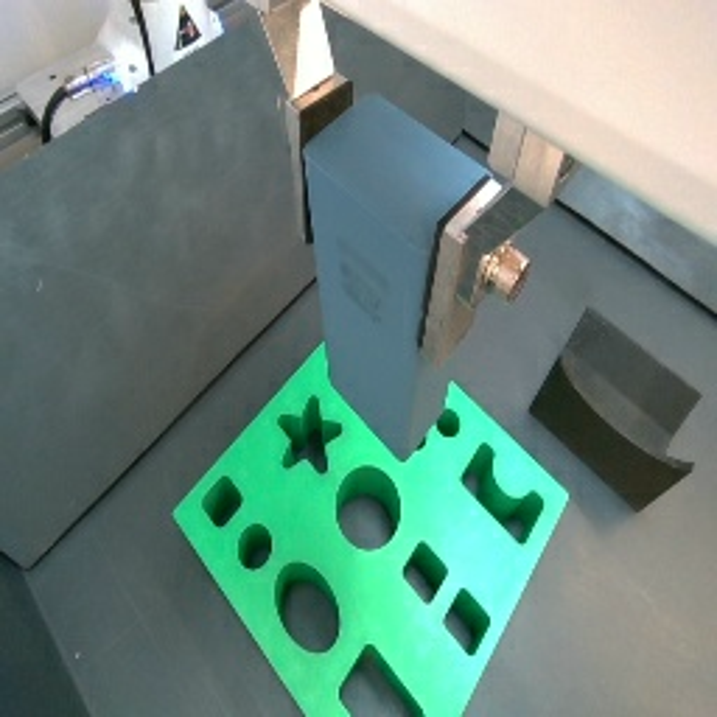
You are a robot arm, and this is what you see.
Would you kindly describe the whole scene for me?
A gripper is holding a tall object over a grey work surface. Below it lies a bright green board with cutouts of various shapes, including a star, circles and rectangles. A dark block with a concave curve rests to the right, and a grey panel and some white equipment with a cable are at the upper left.
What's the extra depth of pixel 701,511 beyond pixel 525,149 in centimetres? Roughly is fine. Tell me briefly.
31 centimeters behind.
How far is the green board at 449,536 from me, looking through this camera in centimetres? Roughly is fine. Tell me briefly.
34 centimeters or so.
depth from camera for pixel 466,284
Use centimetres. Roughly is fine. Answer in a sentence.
I'd estimate 12 centimeters.
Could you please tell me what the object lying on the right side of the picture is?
A dark block with a curved cutout
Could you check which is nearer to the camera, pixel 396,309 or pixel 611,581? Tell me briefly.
Looks like pixel 396,309.
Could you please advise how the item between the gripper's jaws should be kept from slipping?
Keep a firm, even grip on opposite sides
